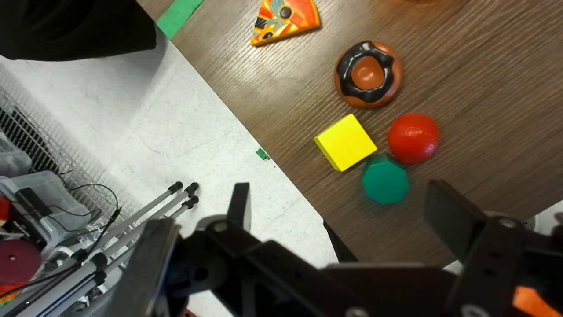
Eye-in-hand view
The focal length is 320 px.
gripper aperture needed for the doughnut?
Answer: ~5.8 centimetres
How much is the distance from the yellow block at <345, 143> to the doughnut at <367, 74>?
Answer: ~6.4 centimetres
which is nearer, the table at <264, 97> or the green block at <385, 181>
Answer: the green block
